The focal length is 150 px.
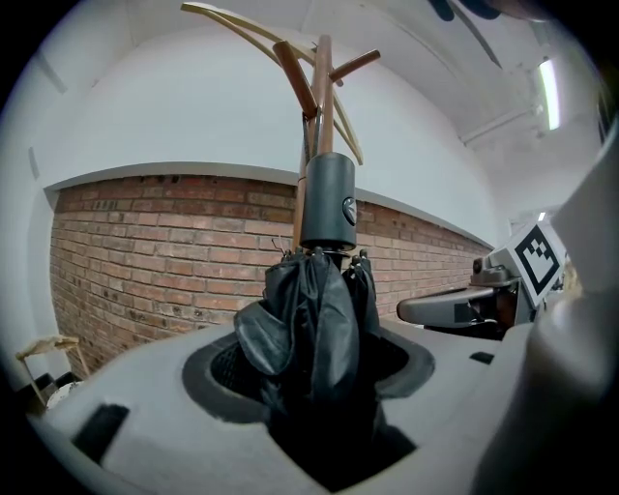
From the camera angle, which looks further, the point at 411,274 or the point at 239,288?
the point at 411,274

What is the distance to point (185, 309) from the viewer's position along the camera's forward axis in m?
0.427

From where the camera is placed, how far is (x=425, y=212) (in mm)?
637

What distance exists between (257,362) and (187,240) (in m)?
0.592

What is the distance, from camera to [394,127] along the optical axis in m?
0.589

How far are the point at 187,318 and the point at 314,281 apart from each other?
0.647m

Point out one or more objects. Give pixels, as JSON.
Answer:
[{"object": "folded black umbrella", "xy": [311, 324]}, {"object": "wooden coat stand", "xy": [321, 96]}]

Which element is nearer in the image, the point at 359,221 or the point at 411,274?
the point at 359,221

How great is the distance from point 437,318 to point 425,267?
953 mm

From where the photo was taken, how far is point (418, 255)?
79.9 cm

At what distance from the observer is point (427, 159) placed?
0.664 m

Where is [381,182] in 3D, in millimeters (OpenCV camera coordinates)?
(292, -269, 540)

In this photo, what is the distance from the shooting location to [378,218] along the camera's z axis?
0.710 m

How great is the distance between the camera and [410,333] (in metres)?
0.066

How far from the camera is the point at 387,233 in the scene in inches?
28.49

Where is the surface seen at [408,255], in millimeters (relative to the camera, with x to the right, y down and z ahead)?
(577, 51, 769)

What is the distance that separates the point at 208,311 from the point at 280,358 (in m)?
0.574

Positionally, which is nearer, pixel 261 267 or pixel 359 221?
pixel 261 267
